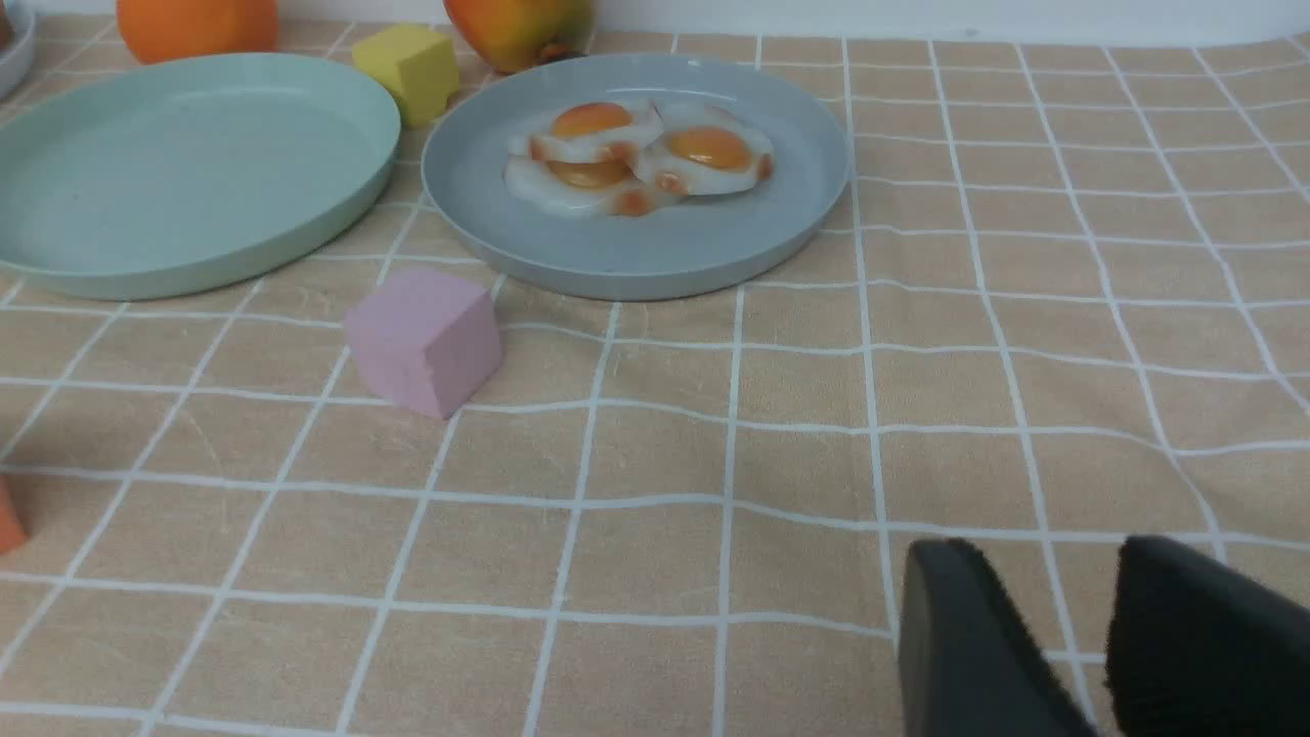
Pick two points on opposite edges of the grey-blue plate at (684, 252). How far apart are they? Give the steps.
Real span: about 18.7 cm
Edges: (423, 177), (849, 177)
Apparent span = 849 - 423 = 426 px
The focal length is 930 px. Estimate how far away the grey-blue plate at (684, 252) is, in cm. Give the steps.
Distance from the camera = focal length * real span / apparent span = 930 * 18.7 / 426 = 40.8 cm
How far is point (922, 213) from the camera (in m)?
0.407
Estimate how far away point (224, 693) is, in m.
0.247
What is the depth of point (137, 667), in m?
0.252
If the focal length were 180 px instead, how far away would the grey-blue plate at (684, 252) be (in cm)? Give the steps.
Distance from the camera = focal length * real span / apparent span = 180 * 18.7 / 426 = 7.9 cm
